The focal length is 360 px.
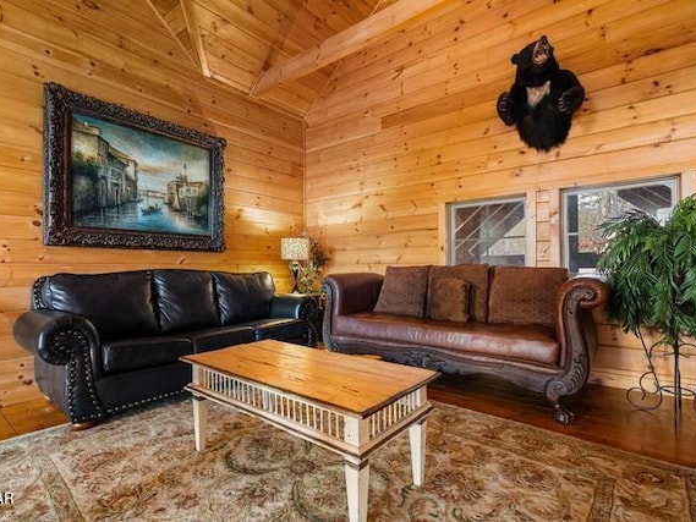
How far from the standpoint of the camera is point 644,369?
2641mm

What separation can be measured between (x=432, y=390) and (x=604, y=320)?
1.44 m

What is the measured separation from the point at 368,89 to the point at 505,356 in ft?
10.9

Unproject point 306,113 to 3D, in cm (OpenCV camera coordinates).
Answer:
(-54, -193, 473)

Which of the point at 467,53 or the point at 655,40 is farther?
the point at 467,53

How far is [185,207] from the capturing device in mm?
3520

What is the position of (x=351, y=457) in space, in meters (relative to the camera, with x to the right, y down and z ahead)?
(0.01, 0.64, 1.19)

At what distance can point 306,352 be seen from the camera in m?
1.98

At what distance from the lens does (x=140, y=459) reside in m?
1.70

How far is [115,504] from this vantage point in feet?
4.52

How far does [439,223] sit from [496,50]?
5.35 feet

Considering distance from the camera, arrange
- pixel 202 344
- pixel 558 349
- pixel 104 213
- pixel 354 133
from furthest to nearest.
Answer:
pixel 354 133
pixel 104 213
pixel 202 344
pixel 558 349

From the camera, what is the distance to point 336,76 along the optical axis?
14.8 feet

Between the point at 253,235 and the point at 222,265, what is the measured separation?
1.81ft

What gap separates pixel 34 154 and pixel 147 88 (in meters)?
1.10

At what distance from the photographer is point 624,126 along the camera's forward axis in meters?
2.73

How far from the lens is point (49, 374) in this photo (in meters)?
2.18

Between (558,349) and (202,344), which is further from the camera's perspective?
(202,344)

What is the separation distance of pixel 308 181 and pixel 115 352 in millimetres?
3194

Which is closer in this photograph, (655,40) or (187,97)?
(655,40)

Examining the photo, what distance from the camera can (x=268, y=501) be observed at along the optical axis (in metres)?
1.39

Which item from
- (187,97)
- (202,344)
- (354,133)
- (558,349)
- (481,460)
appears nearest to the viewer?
(481,460)

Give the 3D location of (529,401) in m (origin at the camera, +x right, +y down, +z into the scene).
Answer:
(1.21, 0.94, 2.43)
